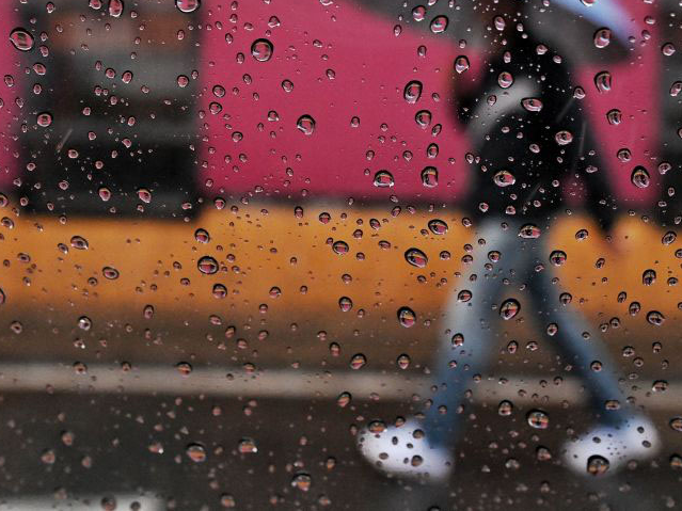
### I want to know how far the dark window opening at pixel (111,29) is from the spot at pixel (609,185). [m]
Around 1.72m.

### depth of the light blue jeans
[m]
Around 3.85m.

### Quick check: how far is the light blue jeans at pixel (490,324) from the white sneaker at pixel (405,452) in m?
Around 0.52m.

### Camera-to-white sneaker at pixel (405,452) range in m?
Around 3.87m.

